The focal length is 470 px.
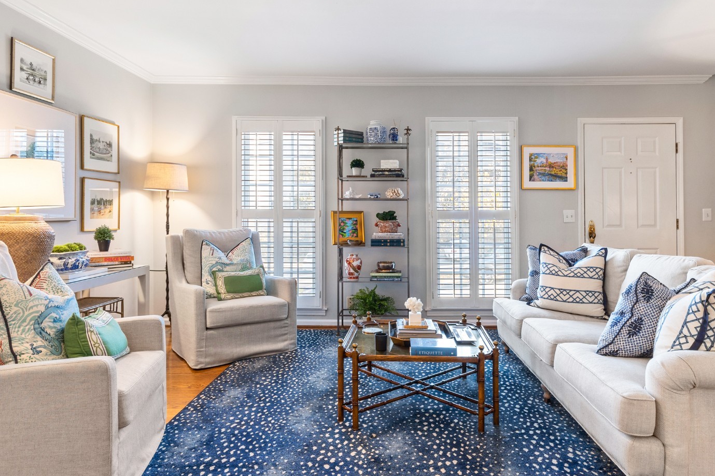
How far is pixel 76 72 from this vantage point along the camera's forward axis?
3859 mm

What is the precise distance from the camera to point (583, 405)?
2.12m

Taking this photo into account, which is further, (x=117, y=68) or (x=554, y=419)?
(x=117, y=68)

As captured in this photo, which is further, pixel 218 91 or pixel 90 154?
pixel 218 91

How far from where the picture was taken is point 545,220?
4.57 metres

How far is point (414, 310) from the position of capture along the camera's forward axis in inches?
113

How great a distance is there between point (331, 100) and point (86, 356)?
3.43 metres

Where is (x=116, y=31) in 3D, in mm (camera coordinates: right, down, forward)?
(-1811, -1580, 3692)

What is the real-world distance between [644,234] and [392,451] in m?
3.67

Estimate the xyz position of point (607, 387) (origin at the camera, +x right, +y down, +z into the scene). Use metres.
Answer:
(1.03, 0.61, 1.84)

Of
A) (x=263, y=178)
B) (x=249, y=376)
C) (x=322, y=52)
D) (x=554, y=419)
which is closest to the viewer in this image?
(x=554, y=419)

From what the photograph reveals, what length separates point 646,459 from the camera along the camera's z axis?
170 cm

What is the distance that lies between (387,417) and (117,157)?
11.2ft

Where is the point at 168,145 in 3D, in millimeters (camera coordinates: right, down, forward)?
(-1891, -945, 4904)

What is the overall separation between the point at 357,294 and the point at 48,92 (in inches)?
115

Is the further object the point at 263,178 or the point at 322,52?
the point at 263,178

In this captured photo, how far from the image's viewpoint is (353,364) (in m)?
2.49

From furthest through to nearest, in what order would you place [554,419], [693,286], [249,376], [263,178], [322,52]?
[263,178]
[322,52]
[249,376]
[554,419]
[693,286]

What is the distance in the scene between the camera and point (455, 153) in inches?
182

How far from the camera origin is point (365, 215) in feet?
15.6

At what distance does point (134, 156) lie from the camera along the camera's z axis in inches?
183

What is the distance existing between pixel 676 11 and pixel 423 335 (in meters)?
2.77

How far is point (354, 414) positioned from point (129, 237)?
3.13 m
